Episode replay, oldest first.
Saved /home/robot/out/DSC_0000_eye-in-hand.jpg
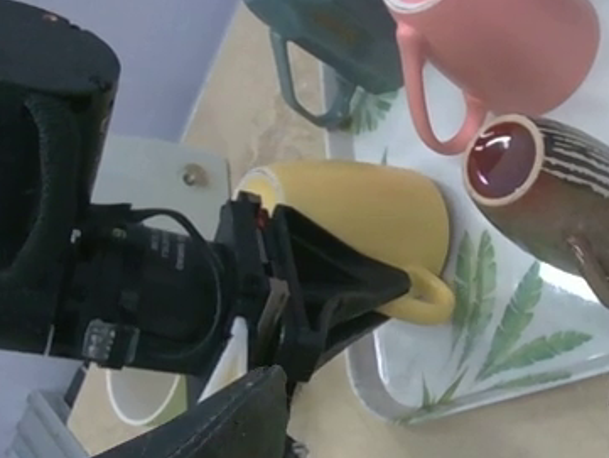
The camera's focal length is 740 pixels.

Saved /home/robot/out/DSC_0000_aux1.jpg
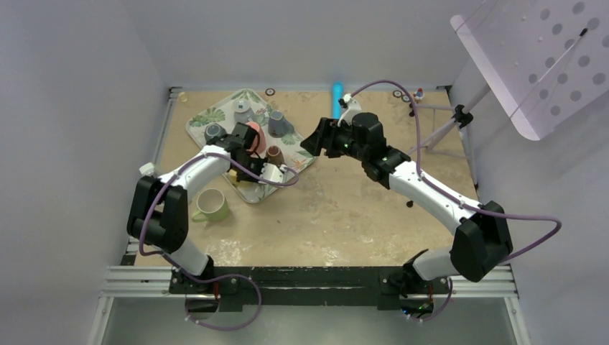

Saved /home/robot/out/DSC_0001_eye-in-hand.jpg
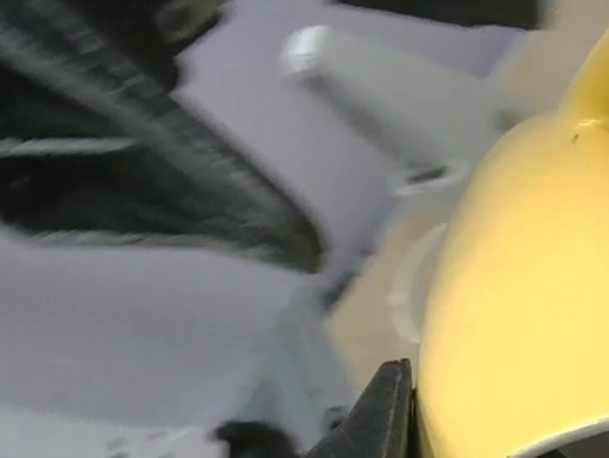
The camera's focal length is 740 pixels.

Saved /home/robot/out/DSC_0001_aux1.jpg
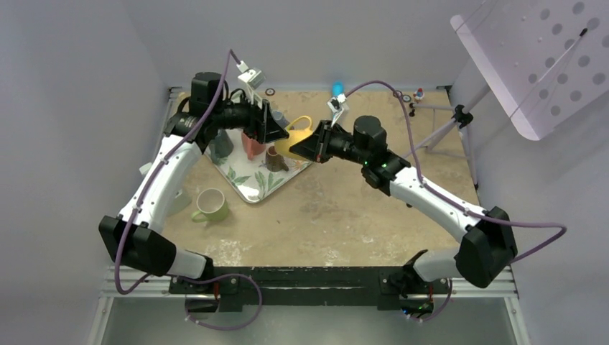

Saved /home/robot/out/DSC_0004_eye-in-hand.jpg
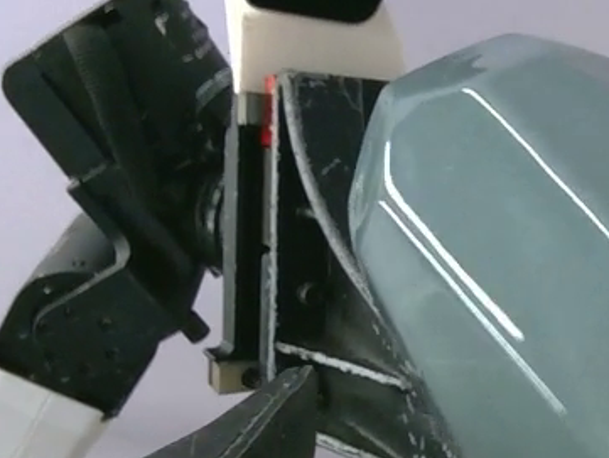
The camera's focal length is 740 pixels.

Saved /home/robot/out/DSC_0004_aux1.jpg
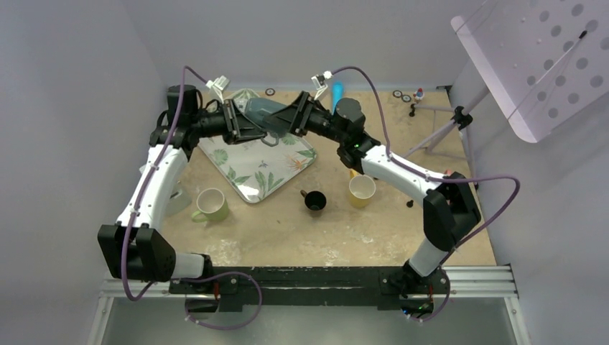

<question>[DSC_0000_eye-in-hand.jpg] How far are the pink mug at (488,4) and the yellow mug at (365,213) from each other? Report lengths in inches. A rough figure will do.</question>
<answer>5</answer>
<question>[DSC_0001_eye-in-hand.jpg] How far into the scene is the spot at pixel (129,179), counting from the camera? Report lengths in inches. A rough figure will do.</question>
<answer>6</answer>
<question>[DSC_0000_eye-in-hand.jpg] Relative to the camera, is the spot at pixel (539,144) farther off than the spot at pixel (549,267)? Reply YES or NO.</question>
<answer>NO</answer>
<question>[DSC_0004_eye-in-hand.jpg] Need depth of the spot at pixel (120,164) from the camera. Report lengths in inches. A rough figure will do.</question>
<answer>11</answer>
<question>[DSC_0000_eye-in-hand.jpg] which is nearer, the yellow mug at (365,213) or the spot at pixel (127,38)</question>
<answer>yellow mug at (365,213)</answer>
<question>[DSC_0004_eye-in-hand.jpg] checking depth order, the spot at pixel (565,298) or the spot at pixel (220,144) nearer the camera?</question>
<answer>spot at pixel (565,298)</answer>
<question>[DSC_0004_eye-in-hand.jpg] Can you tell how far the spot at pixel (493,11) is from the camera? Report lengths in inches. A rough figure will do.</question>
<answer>23</answer>
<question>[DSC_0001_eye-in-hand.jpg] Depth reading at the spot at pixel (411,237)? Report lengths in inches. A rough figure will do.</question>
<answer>26</answer>
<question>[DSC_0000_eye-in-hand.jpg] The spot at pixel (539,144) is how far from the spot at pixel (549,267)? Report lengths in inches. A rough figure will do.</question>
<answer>4</answer>
